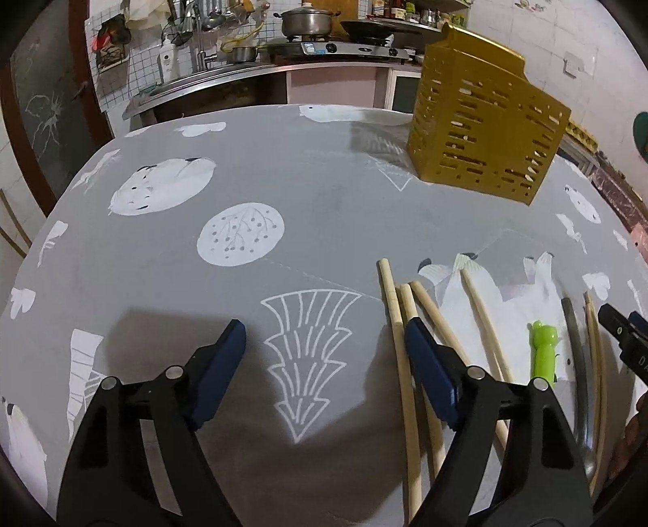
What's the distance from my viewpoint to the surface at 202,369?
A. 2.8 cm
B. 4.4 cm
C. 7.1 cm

C

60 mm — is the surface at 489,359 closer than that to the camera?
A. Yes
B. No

B

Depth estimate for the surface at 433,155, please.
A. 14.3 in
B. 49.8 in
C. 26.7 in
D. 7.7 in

D

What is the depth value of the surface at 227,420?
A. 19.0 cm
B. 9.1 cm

B

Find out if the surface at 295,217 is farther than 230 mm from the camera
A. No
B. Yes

A

